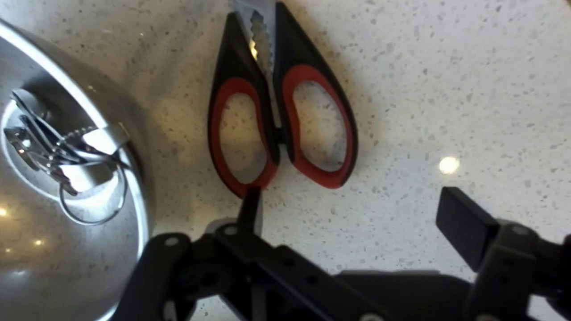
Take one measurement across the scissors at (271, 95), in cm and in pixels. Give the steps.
Real span ≈ 7.8 cm
Endpoints: (209, 102), (341, 88)
Apparent span = √((341 - 209)² + (102 - 88)²) = 133 px
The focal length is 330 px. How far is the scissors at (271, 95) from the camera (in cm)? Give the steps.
Depth = focal length · real span / apparent span = 330 · 7.8 / 133 = 19.4 cm
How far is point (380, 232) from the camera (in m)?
0.232
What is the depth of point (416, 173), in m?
0.213
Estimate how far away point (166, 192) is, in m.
0.232
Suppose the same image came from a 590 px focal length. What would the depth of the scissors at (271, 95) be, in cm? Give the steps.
Depth = focal length · real span / apparent span = 590 · 7.8 / 133 = 34.6 cm
